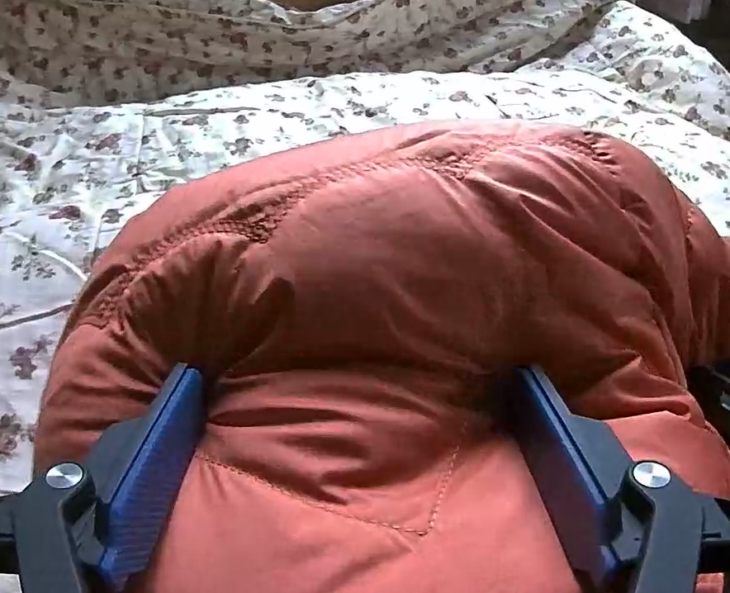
- the surface at (x=684, y=71)/the surface at (x=392, y=480) closer to camera: the surface at (x=392, y=480)
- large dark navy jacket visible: no
- straight-line distance the surface at (x=391, y=61) to the puffy orange jacket at (x=402, y=258): 79 cm
- camera depth of the surface at (x=1, y=343): 23 cm
